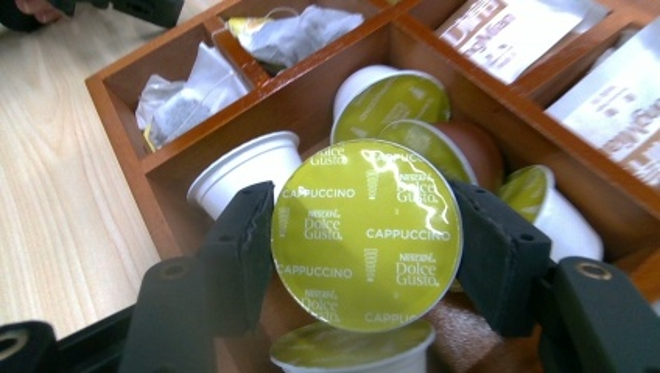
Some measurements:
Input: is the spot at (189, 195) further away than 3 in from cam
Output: Yes
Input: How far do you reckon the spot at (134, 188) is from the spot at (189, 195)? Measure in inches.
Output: 0.8
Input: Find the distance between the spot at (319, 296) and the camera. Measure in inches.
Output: 3.3
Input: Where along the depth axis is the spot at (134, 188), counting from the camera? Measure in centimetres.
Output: 12.4
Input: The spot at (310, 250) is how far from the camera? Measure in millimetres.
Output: 86
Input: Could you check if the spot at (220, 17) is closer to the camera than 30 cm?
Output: Yes
